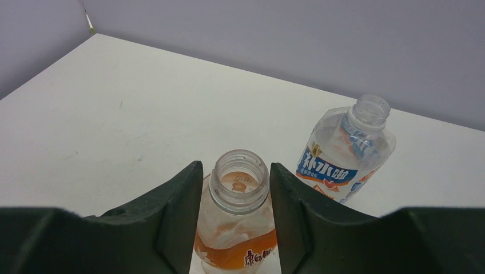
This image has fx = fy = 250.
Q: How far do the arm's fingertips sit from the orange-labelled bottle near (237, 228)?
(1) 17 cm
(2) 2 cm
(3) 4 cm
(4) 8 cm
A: (3)
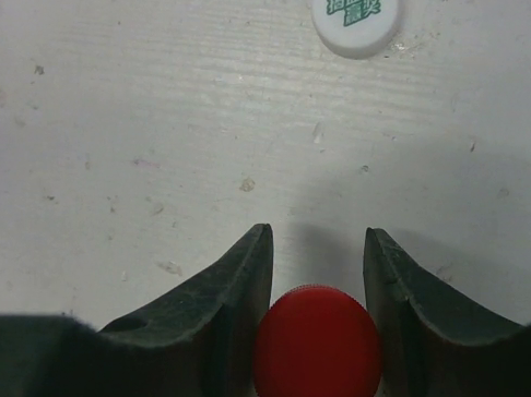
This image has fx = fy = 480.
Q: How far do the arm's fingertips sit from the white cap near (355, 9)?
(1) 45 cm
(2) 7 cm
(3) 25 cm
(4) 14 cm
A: (2)
